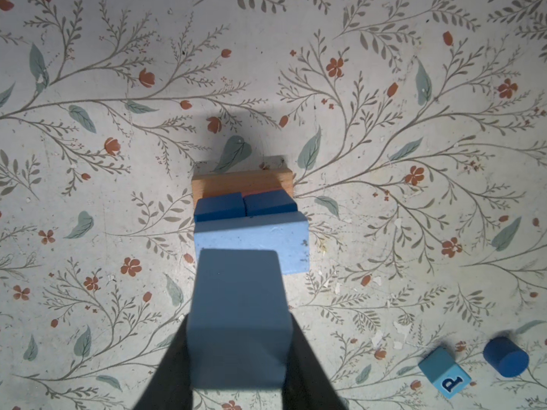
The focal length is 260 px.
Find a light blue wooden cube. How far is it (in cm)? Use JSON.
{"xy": [442, 370], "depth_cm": 24.0}
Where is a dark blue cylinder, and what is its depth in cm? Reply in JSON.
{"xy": [505, 356], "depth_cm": 24.2}
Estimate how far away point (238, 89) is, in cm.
18.9
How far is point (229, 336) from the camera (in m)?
0.07
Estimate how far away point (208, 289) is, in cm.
8.5
